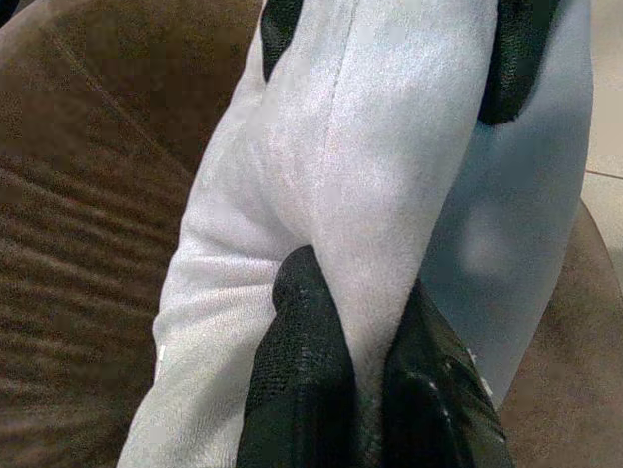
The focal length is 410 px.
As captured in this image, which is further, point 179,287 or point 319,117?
point 179,287

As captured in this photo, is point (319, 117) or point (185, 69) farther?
point (185, 69)

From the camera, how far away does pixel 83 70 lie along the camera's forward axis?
1.409ft

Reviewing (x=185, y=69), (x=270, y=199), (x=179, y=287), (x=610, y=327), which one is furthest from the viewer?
(x=185, y=69)

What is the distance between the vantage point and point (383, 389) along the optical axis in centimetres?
6.0

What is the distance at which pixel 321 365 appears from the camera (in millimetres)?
57

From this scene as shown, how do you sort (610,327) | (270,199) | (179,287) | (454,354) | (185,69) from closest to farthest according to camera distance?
(454,354) → (270,199) → (179,287) → (610,327) → (185,69)

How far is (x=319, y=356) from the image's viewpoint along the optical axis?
0.058 meters

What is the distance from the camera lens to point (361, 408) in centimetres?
6.0

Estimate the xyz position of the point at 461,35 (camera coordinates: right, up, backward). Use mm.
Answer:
(25, 33, -67)

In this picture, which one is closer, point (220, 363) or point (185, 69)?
point (220, 363)

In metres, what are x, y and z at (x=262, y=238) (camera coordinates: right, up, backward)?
(-0.013, -0.001, -0.110)

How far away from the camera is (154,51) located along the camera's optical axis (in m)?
0.409

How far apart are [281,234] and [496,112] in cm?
5.8

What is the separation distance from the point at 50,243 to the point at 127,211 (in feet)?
0.306

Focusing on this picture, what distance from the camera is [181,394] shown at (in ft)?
0.324

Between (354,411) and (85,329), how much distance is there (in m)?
0.549

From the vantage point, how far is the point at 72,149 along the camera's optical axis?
1.504 feet

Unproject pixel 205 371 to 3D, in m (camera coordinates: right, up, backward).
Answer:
(-0.026, -0.034, -0.100)

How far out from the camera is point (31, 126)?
445mm

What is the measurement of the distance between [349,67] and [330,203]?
0.024m

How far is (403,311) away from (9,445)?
1.952 feet

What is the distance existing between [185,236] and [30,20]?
18.11 inches
